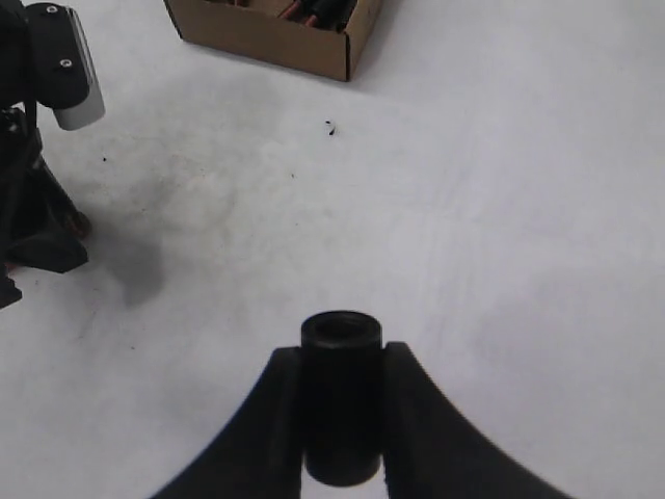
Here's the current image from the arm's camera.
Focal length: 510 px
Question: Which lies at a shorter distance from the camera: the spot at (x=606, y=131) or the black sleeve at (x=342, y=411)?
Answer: the black sleeve at (x=342, y=411)

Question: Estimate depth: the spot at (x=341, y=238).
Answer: roughly 34.4 cm

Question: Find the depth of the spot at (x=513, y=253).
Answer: roughly 33.5 cm

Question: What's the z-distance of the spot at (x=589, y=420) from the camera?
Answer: roughly 29.4 cm

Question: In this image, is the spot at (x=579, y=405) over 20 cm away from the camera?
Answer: yes

